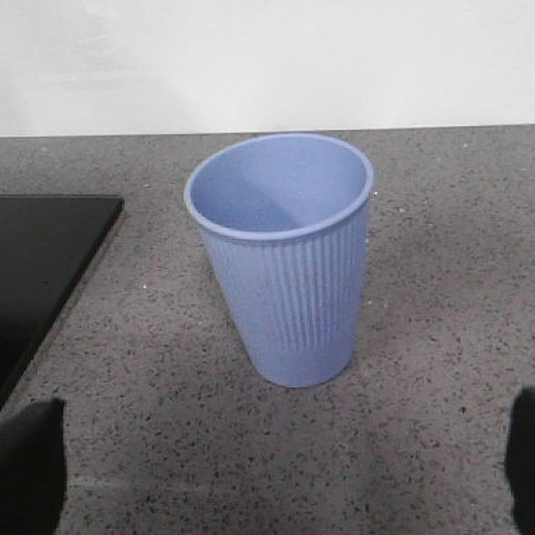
Estimate how far the light blue ribbed cup at 278,203 sits to the left or right of the gripper tips. In millimetres, please. A rough figure will do.

The left/right displacement of the light blue ribbed cup at 278,203 relative to the tool tip is 4 mm to the left.

How much farther forward along the gripper's axis is the light blue ribbed cup at 278,203 than the fingertips (millimetres)? A rough figure will do.

Ignoring sideways offset, the light blue ribbed cup at 278,203 is ahead of the fingertips along the approach axis by 216 mm.

